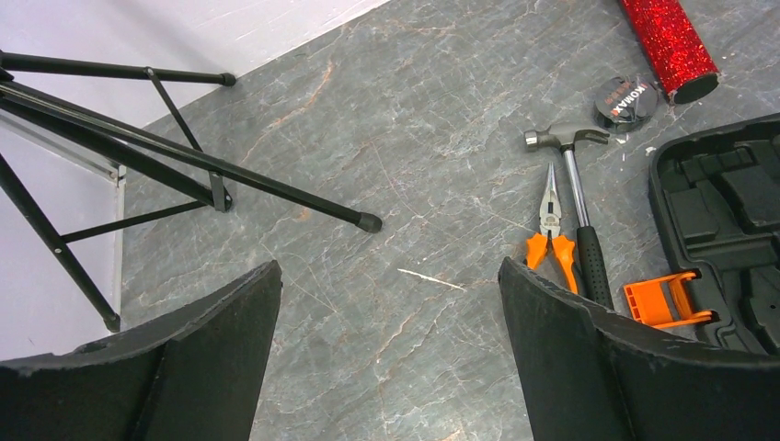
The depth of the red tube located at (670, 41) is 14 inches.
The depth of the orange latch located at (666, 306) is 12 inches.
The side of the gripper that the orange latch located at (666, 306) is on is the right.
The pliers located at (550, 231) is located 9 inches from the end effector's fingertips.
In camera coordinates, the tripod stand located at (184, 156) has a depth of 12 inches.
